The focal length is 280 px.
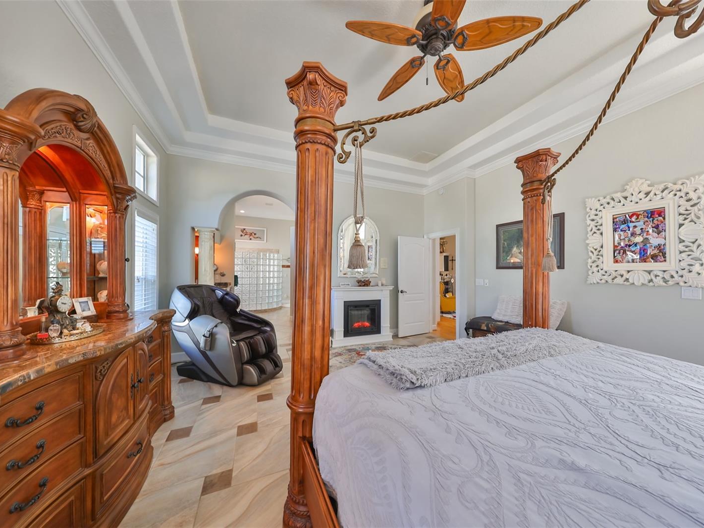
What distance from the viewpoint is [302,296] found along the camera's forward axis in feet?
3.98

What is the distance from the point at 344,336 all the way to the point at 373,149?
3.12 meters

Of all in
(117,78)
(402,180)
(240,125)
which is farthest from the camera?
(402,180)

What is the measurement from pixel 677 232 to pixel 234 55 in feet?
14.4

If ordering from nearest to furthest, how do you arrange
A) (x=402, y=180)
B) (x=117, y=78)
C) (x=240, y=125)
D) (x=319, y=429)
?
(x=319, y=429) → (x=117, y=78) → (x=240, y=125) → (x=402, y=180)

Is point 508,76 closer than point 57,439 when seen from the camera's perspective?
No

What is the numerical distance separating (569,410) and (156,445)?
8.36 feet

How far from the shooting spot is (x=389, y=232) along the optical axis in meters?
5.38

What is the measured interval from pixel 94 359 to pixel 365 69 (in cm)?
307

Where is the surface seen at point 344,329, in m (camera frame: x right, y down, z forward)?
(-0.11, 1.12, 4.80)

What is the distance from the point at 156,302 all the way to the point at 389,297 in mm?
3500

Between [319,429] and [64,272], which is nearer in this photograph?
[319,429]

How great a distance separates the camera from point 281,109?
3.50m

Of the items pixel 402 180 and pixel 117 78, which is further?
pixel 402 180

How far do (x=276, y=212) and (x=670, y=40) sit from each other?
7951 mm

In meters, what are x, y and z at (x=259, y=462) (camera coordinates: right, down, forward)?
(-0.60, 1.32, 1.89)

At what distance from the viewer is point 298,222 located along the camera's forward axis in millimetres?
1247

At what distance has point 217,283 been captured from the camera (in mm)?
5678

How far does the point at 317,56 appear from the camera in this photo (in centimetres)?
264

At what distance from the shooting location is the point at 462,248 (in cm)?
469

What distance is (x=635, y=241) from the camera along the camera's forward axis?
109 inches

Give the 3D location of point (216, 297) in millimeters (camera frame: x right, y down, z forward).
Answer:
(-1746, 432, 3718)

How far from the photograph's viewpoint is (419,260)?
5386 millimetres
